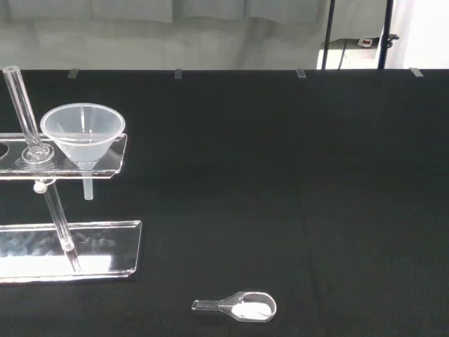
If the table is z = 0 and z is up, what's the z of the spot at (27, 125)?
22.0 cm

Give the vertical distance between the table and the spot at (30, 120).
22.6 cm

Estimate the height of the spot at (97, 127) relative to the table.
20.1 cm

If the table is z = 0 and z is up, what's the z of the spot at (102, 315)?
0.0 cm

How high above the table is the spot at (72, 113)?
21.6 cm

